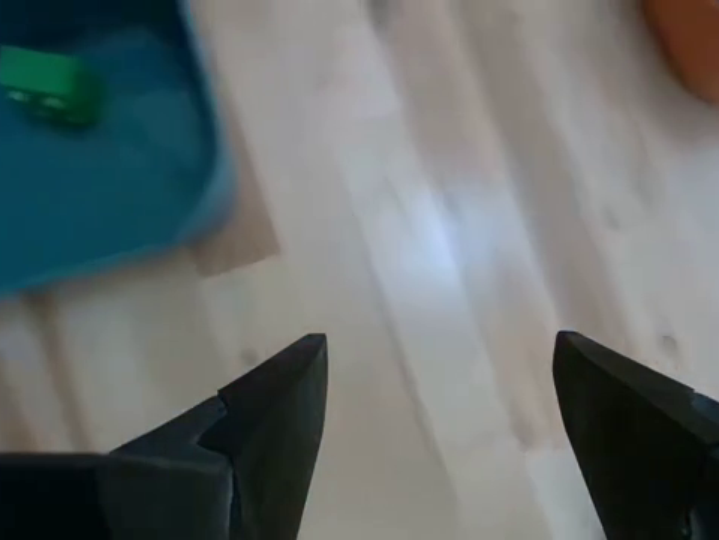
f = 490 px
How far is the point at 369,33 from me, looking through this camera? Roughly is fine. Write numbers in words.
eleven inches
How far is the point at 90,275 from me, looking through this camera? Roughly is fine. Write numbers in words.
eleven inches
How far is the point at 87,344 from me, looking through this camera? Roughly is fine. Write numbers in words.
ten inches
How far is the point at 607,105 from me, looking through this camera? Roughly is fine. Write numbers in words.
eleven inches
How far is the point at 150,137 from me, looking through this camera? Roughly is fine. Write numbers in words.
eleven inches
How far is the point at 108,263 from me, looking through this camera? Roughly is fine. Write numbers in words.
nine inches
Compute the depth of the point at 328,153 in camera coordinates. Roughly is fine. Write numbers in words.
eleven inches
